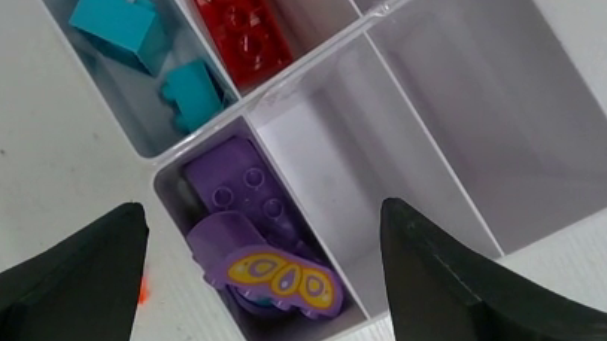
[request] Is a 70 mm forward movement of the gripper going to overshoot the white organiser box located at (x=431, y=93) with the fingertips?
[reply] No
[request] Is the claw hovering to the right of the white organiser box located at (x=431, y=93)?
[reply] No
